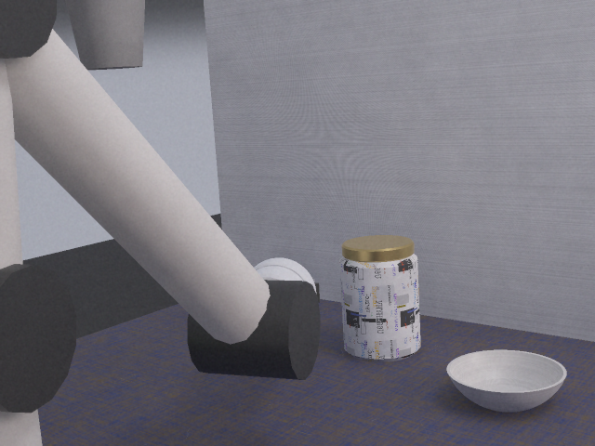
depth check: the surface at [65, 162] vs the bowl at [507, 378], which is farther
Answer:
the bowl at [507, 378]
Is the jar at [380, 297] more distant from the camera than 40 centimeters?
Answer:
yes
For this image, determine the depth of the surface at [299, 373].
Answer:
approximately 61.5 centimeters
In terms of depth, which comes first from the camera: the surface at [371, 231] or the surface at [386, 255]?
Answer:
the surface at [386, 255]
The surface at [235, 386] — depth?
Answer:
approximately 82.9 centimeters
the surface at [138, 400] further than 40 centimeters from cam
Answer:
yes
